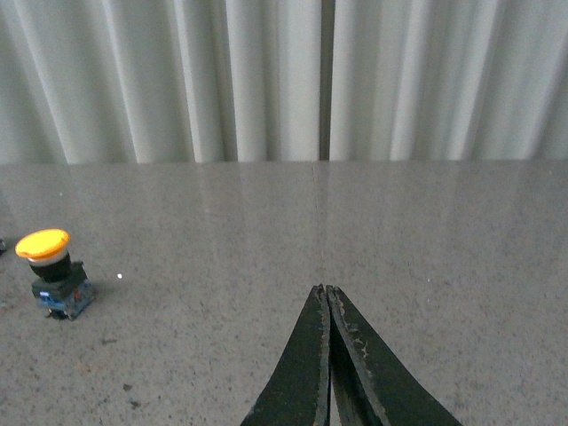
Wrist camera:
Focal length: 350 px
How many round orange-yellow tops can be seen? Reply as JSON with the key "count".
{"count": 1}

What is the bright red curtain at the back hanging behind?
The curtain is pale grey-white, not red; it hangs behind the grey surface.

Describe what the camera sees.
A mostly empty speckled grey surface stretches back to a pale, pleated curtain-like backdrop. On the left is a small object with a round orange-yellow top, a black middle and a blue-grey base, with part of something dark at the left edge. A dark pointed shape, probably part of the gripper, sticks up from the bottom of the picture.

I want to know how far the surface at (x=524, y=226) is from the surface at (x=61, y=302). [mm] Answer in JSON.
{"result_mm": 524}

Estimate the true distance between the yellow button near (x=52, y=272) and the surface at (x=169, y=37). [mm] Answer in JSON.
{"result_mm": 486}

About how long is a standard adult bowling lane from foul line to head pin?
About 18 metres (60 feet).

